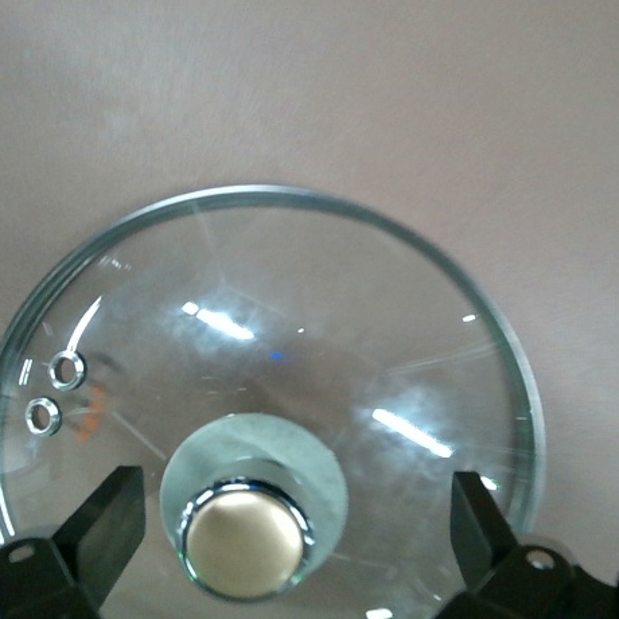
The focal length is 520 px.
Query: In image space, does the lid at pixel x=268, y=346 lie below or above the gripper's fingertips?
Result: In the shot, the lid at pixel x=268, y=346 is above the gripper's fingertips.
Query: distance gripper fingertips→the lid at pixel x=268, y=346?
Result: That's about 7.7 cm.
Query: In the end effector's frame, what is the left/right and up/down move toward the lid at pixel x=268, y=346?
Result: Move the gripper 1.7 cm to the left and 3.7 cm up.
